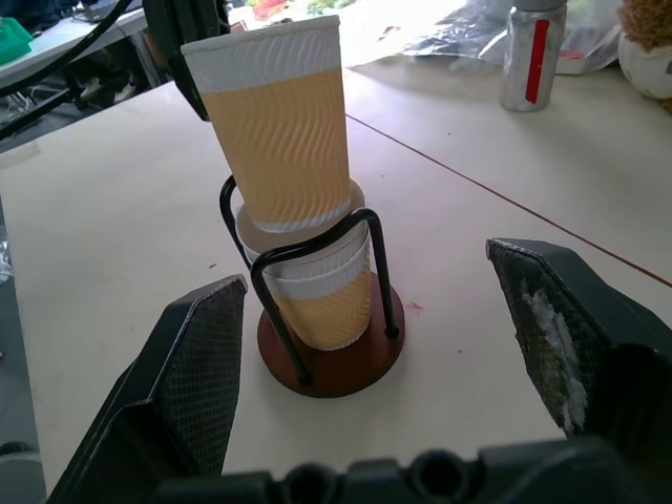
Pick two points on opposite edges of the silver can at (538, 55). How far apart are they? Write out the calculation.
True size ≈ 5.1 cm
Edge pixels: (505, 52), (558, 57)
Size in the image = √((558 - 505)² + (57 - 52)²) = 53 px
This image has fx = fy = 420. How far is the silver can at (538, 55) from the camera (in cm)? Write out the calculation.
Depth = focal length · true size / size in the image = 420 · 5.1 / 53 = 40.4 cm
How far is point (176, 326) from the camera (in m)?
0.072
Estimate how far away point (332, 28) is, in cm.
14.8
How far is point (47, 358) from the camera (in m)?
0.303
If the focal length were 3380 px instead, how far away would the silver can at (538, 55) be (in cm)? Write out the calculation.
Depth = focal length · true size / size in the image = 3380 · 5.1 / 53 = 325.2 cm
